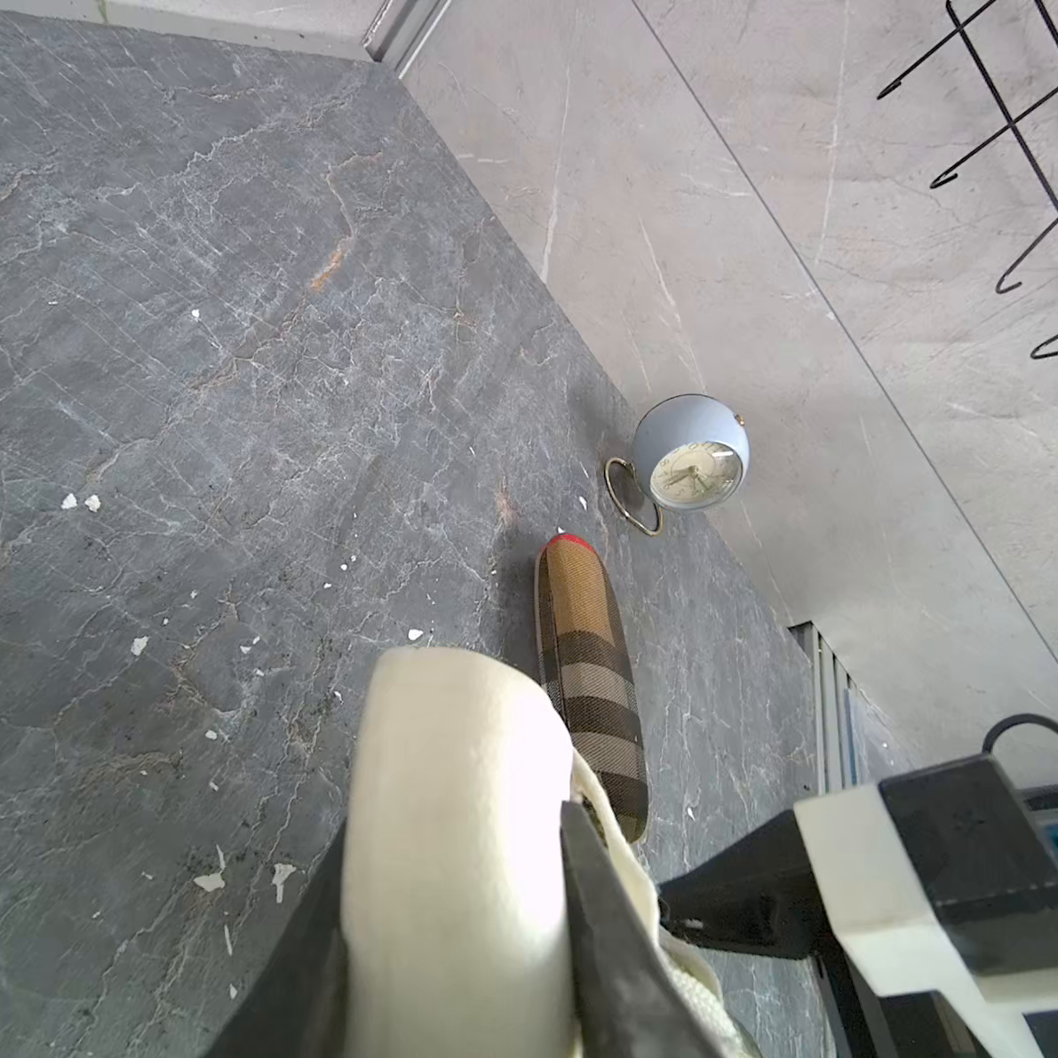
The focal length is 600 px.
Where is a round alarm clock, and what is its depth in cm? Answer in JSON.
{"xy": [689, 464], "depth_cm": 46.1}
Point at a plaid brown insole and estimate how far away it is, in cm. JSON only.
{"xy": [583, 641], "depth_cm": 31.8}
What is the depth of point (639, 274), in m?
0.601
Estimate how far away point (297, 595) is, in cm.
25.5
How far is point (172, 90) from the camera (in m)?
0.337
